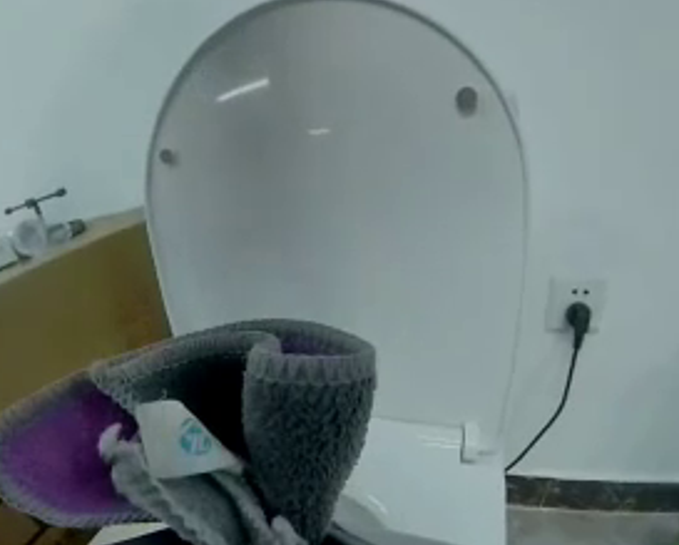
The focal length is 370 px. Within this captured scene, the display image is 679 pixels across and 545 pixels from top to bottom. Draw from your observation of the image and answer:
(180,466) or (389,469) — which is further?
(389,469)

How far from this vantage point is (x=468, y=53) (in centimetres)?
26.4

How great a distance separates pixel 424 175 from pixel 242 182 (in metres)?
0.17

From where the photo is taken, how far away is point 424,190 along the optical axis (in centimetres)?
30.4

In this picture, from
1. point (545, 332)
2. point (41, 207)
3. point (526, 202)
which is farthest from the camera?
point (41, 207)

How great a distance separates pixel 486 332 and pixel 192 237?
0.950 feet

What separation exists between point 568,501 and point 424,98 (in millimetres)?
764

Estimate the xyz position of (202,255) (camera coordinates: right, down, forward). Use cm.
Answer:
(-13.9, -2.1, 36.9)

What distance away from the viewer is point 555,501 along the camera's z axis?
617mm

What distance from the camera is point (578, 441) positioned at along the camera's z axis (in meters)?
0.57

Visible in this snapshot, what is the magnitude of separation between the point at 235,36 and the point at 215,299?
255 mm

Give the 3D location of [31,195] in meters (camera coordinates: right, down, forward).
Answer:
(-0.685, -0.206, 0.690)

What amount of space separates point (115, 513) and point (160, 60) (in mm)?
662

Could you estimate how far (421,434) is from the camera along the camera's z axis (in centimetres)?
35.1

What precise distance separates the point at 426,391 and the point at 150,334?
1.292 ft

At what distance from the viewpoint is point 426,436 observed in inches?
13.69

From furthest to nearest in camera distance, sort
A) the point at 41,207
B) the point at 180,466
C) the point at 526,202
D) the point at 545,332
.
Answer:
the point at 41,207 → the point at 545,332 → the point at 526,202 → the point at 180,466

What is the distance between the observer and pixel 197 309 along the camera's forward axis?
383 mm

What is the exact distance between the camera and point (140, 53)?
542mm

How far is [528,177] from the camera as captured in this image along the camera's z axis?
10.59 inches

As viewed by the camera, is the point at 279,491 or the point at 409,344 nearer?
the point at 279,491

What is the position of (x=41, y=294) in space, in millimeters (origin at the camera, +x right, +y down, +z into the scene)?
(-325, 13, 335)

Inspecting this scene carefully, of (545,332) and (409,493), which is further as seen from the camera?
(545,332)
